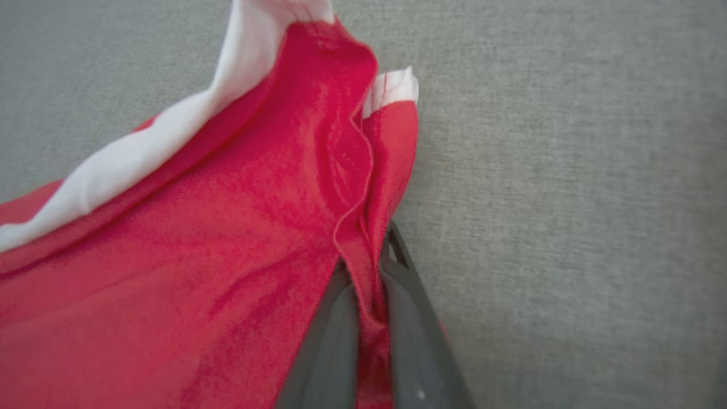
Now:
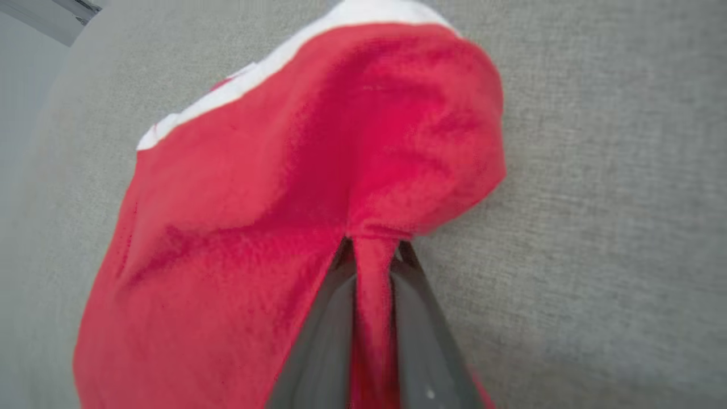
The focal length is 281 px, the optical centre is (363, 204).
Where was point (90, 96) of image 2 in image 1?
out of view
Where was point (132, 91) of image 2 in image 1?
out of view
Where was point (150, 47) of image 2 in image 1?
out of view
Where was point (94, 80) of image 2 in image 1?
out of view
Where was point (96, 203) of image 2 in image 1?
out of view
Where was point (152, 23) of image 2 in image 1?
out of view
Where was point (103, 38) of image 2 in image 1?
out of view
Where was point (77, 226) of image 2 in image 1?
out of view
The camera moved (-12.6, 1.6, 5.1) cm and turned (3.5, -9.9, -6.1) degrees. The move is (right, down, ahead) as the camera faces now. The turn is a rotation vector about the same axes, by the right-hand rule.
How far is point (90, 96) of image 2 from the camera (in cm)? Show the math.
Same point in image 1: out of view, so can't triangulate
Depth by eye ≈ 24.9 cm
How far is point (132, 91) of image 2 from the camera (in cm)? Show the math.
Same point in image 1: out of view, so can't triangulate
Depth by eye ≈ 21.5 cm
